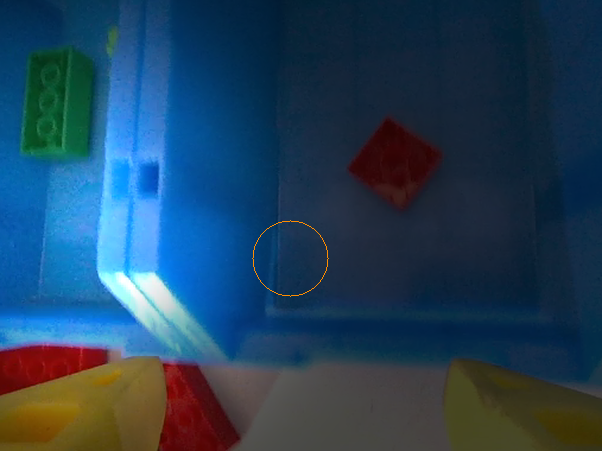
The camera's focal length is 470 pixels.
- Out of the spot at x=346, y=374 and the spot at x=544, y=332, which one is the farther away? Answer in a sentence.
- It's the spot at x=346, y=374.
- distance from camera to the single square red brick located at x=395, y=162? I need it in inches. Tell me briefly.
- Roughly 8.4 in from the viewpoint.
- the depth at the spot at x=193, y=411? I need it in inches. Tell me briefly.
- About 9.1 in.
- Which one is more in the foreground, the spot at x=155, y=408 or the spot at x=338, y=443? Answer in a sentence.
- The spot at x=155, y=408 is the nearer one.
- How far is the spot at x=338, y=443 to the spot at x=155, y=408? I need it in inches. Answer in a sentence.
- I get 6.5 in.
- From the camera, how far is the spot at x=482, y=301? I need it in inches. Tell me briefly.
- Estimated at 8.6 in.
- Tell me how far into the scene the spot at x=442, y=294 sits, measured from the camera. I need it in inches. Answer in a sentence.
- The camera is 8.8 in from the spot at x=442, y=294.
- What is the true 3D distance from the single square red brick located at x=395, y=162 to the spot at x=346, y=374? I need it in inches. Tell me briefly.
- Around 4.2 in, point to point.
